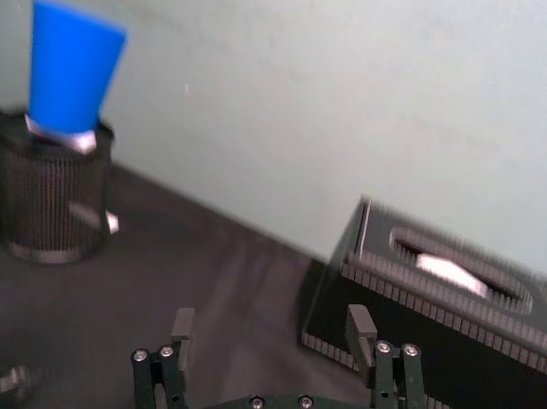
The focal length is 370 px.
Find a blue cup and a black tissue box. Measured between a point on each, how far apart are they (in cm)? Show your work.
Blue cup: pixel (72, 70), depth ~ 24.4 cm
Black tissue box: pixel (433, 292), depth ~ 25.2 cm
Offset in the image plane ~ 28.5 cm
Depth offset = 25.2 - 24.4 = 0.8 cm
Distance = sqrt(offset in the image plane**2 + depth offset**2) = sqrt(28.5**2 + 0.8**2) = 28.5 cm
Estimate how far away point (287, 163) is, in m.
0.714
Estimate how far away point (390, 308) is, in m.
0.259
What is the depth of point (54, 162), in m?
0.253
